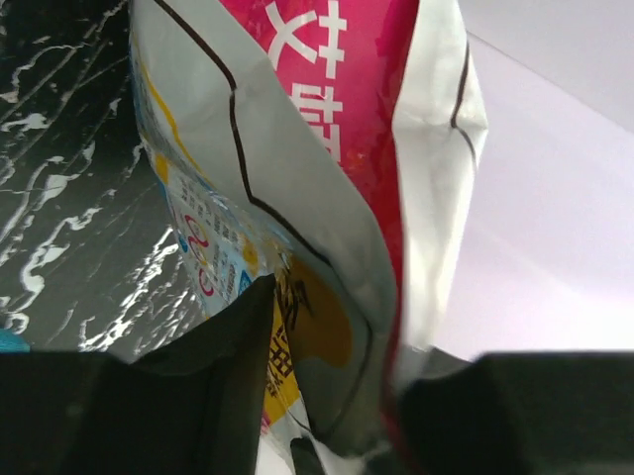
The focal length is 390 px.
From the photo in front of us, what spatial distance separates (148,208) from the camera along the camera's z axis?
0.331 meters

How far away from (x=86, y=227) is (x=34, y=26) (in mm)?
148

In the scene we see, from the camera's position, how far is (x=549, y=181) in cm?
59.6

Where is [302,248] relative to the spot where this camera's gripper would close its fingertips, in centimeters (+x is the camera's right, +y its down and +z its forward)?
(0.0, -1.6, -4.3)

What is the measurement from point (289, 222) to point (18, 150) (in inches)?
7.30

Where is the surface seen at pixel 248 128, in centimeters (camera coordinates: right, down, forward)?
(-1.9, -3.5, 12.0)

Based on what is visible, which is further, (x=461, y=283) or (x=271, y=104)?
(x=461, y=283)

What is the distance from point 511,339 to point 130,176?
58.1cm

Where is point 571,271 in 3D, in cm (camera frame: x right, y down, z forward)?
(39.9, 4.7, 58.6)

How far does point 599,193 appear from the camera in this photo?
58.1cm

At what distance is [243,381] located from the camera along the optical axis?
0.080 m

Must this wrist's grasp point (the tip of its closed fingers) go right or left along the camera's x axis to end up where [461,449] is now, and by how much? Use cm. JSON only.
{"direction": "right", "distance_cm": 1.8}

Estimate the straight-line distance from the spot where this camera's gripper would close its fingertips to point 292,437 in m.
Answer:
0.072

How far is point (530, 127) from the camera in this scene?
605 millimetres

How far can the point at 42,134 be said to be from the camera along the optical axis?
21.1 cm

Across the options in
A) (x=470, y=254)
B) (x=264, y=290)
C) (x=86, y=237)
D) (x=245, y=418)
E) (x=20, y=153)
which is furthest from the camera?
(x=470, y=254)

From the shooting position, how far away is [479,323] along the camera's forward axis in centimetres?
60.8

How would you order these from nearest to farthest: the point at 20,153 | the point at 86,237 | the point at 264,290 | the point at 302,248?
the point at 302,248 → the point at 264,290 → the point at 20,153 → the point at 86,237

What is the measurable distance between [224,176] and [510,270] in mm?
588

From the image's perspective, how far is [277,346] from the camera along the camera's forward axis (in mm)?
135

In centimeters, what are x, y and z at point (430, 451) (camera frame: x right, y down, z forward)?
(1.6, 2.8, 5.0)

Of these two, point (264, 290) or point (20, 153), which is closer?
point (264, 290)

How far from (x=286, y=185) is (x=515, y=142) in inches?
24.24

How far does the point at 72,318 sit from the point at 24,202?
155mm

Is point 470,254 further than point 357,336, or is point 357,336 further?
point 470,254

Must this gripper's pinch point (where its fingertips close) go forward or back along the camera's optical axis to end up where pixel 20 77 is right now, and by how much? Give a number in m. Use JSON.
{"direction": "forward", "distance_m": 0.035}

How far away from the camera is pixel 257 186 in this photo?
11.8 cm
